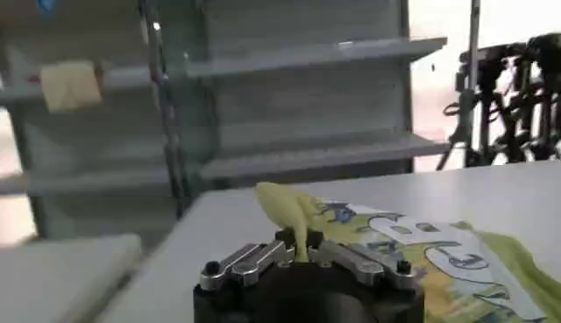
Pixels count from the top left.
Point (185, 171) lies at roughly 0.953m from the camera.
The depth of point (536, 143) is 1.169m.
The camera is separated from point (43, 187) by 1.071m.
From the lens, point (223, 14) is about 1.302m away.
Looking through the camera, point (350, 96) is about 1.340m away.
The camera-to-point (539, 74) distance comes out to 1.188m.
